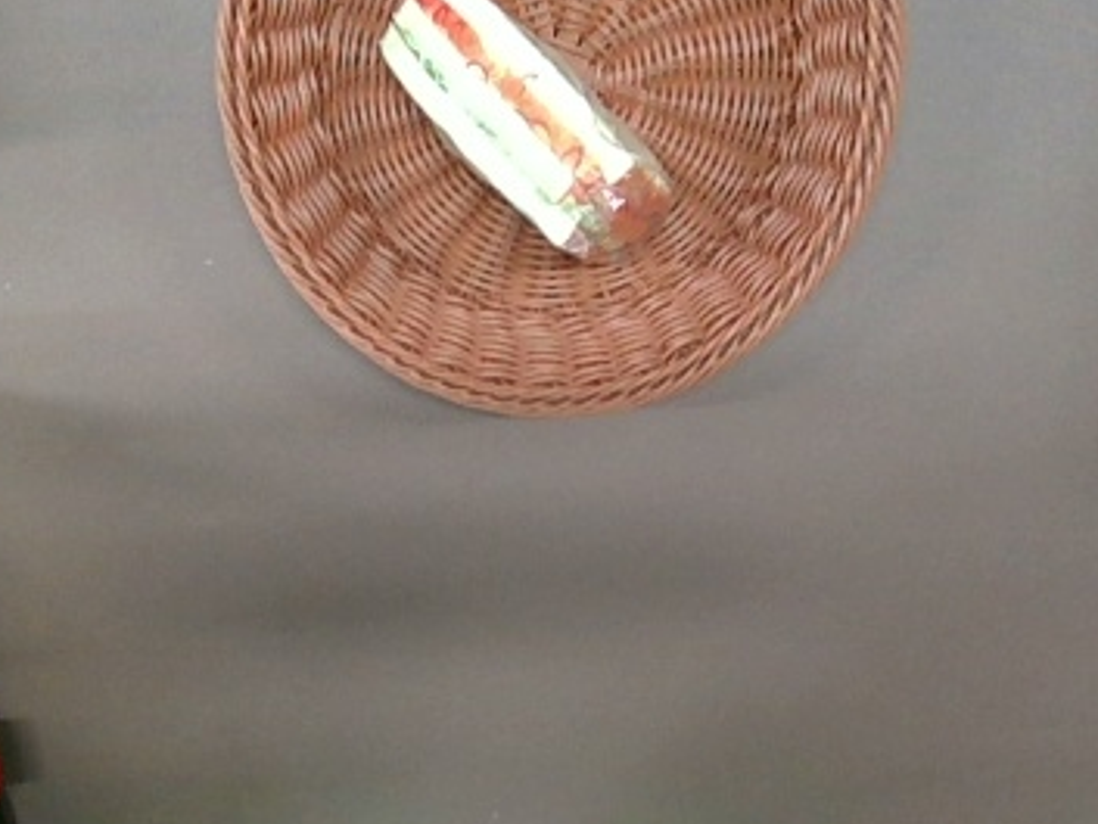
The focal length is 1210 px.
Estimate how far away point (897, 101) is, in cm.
51.6
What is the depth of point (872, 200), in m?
0.58
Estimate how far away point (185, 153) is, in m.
0.58
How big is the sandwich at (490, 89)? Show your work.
Physical size ≈ 14.8 cm
Opposite edges: (402, 1), (642, 240)
Size in the image = √((642 - 402)² + (240 - 1)²) = 339 px
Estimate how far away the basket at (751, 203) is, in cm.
52.4
